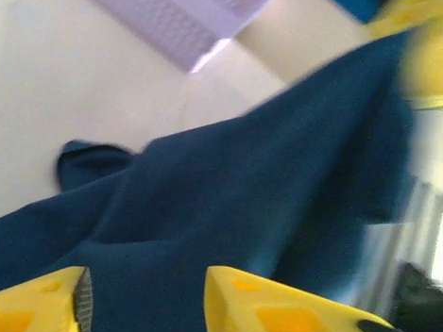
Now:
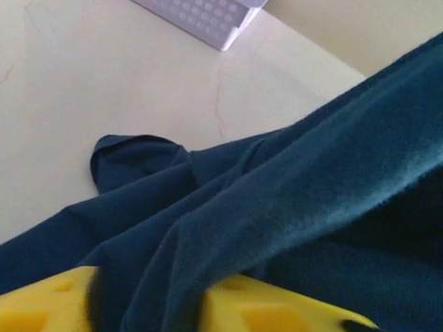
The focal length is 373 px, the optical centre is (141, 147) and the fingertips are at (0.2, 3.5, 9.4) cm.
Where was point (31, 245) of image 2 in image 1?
out of view
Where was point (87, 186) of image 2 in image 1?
[51, 185]
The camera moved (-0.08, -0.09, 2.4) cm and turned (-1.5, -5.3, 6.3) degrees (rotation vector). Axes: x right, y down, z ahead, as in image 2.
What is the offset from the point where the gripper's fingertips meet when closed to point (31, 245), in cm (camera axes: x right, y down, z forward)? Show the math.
Same point in image 1: out of view, so can't triangulate
Depth ≈ 26.9 cm
Right of the camera = (x − centre x) × depth / focal length = (31 − 141) × 26.9 / 373 = -7.9 cm
Down from the camera = (y − centre y) × depth / focal length = (245 − 147) × 26.9 / 373 = 7.1 cm
From the fingertips = (right, down, depth) − fingertips = (-7.9, 7.1, 26.9) − (0.2, 3.5, 9.4) = (-8.1, 3.6, 17.5) cm
Between the fingers? no
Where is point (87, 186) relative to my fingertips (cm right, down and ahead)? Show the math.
Same point in image 1: (51, 185)
Lens distortion: small
Without the rotation = (51, 185) rotated by (1.5, 5.3, -6.3) degrees = (91, 182)
Parallax in x = 91 − 87 = 4 px, too small to triangulate
Depth ≈ 34.9 cm
Right of the camera = (x − centre x) × depth / focal length = (87 − 141) × 34.9 / 373 = -5.1 cm
Down from the camera = (y − centre y) × depth / focal length = (186 − 147) × 34.9 / 373 = 3.6 cm
From the fingertips = (right, down, depth) − fingertips = (-5.1, 3.6, 34.9) − (0.2, 3.5, 9.4) = (-5.3, 0.1, 25.5) cm
Between the fingers? no
